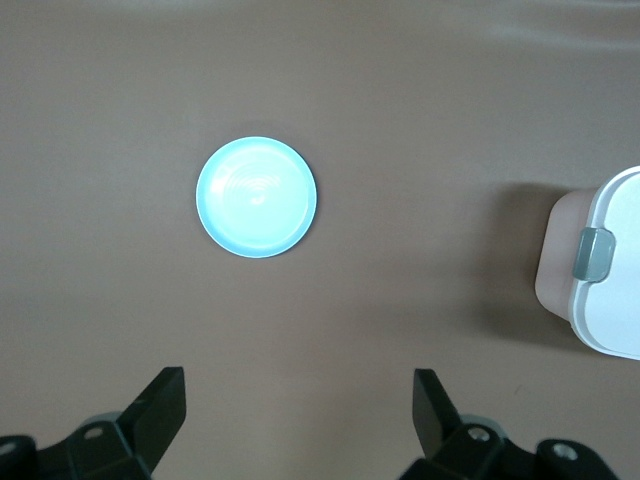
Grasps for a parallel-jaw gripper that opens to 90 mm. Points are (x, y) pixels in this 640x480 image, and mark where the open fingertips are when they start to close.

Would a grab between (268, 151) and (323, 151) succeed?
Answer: No

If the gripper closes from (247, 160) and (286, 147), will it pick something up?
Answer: No

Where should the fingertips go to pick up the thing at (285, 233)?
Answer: [[262, 174], [271, 133]]

